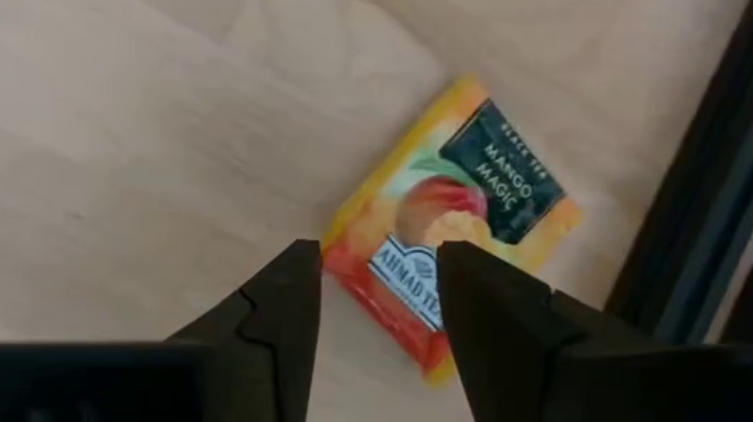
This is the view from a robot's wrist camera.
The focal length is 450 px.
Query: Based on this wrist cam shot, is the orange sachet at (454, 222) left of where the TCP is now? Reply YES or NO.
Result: NO
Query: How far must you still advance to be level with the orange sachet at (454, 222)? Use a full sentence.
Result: Counting only the direction the gripper points, the orange sachet at (454, 222) is ahead of the jaw tips by 2.1 cm.
